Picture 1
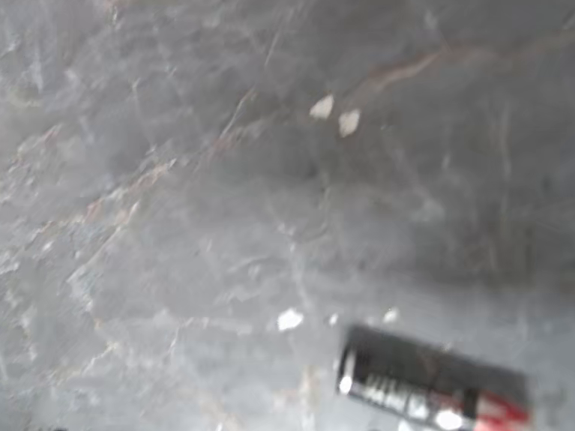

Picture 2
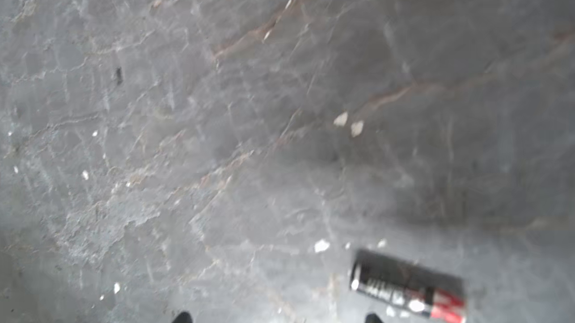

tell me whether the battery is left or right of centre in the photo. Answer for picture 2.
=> right
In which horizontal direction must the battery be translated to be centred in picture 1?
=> left
